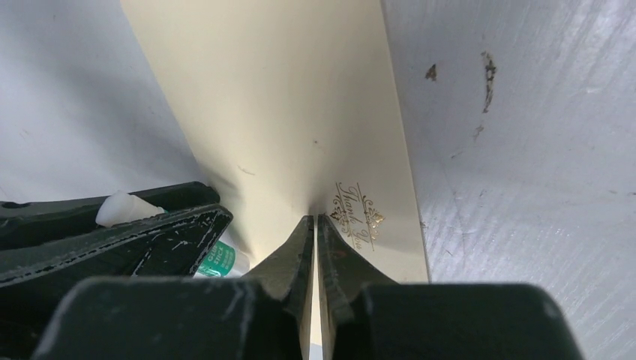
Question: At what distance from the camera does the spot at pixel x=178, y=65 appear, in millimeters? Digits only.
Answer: 142

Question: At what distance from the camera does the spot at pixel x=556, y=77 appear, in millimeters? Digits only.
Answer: 88

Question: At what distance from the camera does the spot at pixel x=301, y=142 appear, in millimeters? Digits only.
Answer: 136

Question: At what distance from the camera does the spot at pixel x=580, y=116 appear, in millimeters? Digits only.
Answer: 91

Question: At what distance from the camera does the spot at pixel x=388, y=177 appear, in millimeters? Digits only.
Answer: 127

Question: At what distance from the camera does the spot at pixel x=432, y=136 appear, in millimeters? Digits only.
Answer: 111

